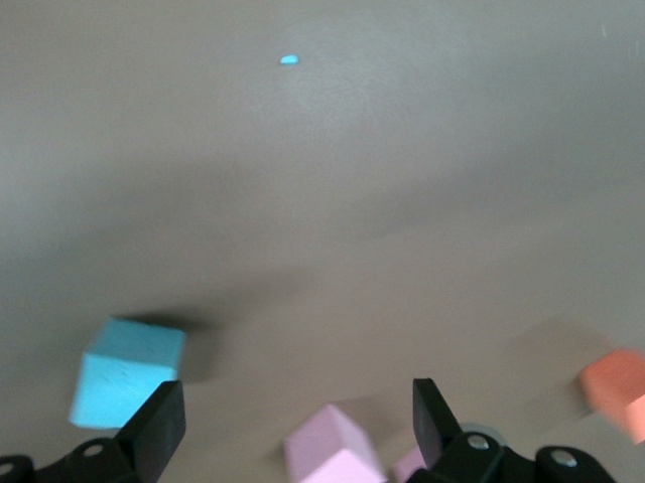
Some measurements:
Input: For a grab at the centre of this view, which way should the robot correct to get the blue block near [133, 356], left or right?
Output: left
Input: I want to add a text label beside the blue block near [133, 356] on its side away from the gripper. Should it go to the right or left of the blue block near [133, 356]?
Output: left
